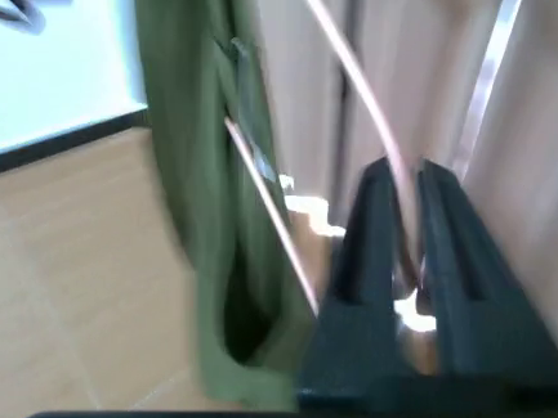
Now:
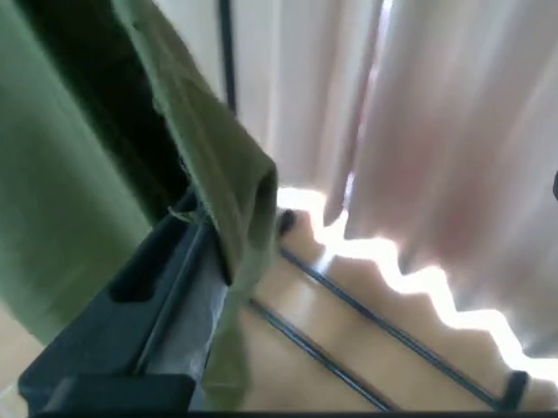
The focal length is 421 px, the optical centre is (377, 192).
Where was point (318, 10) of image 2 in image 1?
[412, 107]
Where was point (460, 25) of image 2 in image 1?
[539, 124]
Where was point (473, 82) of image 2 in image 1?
[551, 173]
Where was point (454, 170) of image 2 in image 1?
[531, 250]
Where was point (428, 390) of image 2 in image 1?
out of view
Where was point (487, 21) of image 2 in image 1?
out of view
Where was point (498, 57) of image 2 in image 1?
out of view
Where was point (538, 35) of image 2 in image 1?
out of view
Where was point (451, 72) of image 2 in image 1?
[530, 163]
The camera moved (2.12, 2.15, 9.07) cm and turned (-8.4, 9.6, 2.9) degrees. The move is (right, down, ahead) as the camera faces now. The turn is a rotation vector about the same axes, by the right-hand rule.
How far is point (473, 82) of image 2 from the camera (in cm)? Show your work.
Match in image 1: (551, 173)
Lens distortion: small
Corrected for the turn = (551, 173) rotated by (8.4, -9.6, -2.9) degrees = (473, 106)
Shift in y = 106 - 82 = 24 px
Pixels from centre = 106 - 192 = -86 px
Depth = (focal length * move down - pixels from centre * move ahead) / shift = (421 * 2.15 - (-86) * 9.07) / 24 = (905.15 - (-780.02)) / 24 = 1685.17 / 24 = 70.2 cm
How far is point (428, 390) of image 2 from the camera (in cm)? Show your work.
Match in image 1: out of view, so can't triangulate
Estimated depth: about 98.9 cm
